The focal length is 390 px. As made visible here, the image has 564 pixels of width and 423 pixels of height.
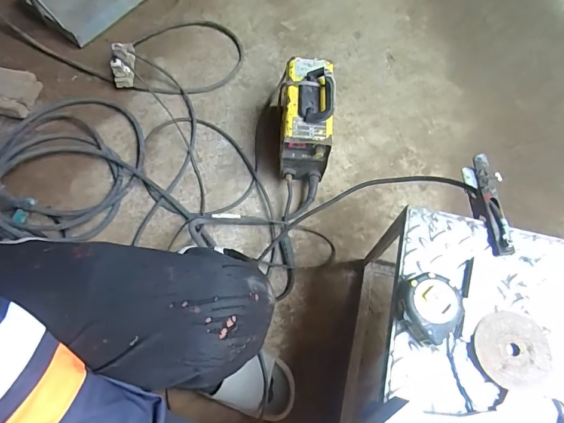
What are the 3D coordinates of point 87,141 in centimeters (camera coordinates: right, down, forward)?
(-46.9, -16.9, 94.2)

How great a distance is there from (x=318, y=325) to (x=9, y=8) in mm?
1153

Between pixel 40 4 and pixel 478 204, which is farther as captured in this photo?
pixel 40 4

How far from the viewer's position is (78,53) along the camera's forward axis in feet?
3.471

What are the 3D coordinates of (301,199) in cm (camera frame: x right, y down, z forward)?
(4.6, -2.8, 93.3)

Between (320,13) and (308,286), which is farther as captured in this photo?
(320,13)

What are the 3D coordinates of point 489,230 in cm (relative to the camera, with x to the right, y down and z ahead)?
(30.7, 2.9, 57.8)

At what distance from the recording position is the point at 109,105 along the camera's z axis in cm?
99.2

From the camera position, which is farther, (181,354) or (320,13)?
(320,13)

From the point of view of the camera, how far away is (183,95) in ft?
3.341

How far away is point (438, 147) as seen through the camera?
100.2 centimetres

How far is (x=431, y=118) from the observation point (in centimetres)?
104.7

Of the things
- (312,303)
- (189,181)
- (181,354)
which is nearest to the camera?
(181,354)

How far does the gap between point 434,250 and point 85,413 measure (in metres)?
0.473

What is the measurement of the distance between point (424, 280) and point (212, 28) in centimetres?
95.0

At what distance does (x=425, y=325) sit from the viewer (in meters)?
0.489

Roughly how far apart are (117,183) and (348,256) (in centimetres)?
55.5

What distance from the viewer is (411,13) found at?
118.1 cm

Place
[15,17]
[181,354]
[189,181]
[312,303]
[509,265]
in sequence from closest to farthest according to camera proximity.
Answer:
[181,354], [509,265], [312,303], [189,181], [15,17]

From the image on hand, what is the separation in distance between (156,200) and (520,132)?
0.962 meters

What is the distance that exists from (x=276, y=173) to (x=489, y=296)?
0.543m

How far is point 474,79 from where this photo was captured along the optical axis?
1.140 meters

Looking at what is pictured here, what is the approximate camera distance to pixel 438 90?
1101 millimetres
